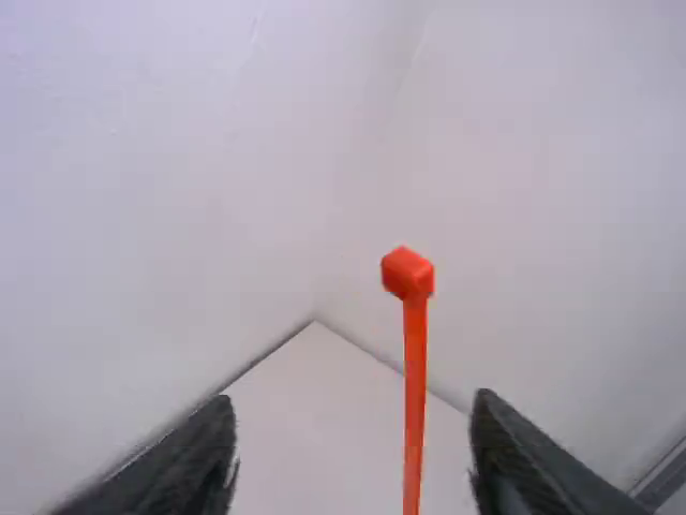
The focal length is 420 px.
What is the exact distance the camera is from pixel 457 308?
916 mm

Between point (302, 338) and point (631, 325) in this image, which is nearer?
point (631, 325)

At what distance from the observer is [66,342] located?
1.376 ft

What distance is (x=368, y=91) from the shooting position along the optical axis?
0.753 m

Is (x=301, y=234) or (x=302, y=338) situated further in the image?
(x=302, y=338)

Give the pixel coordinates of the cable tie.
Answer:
(413, 377)

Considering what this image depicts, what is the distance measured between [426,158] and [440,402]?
21.86 inches

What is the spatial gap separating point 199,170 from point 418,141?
0.509 meters

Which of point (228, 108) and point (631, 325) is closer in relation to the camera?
point (228, 108)

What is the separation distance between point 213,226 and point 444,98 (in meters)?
0.525

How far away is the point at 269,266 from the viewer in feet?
2.410

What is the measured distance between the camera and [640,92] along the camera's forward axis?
2.236ft

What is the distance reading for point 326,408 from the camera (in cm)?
82.9

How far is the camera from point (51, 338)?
401 millimetres

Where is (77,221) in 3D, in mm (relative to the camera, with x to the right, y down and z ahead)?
(-246, -36, 372)

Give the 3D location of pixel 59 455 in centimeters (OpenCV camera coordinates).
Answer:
(-34.4, 22.8, 48.7)

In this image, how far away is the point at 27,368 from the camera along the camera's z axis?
39.3 cm

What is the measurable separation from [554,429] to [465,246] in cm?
43.7
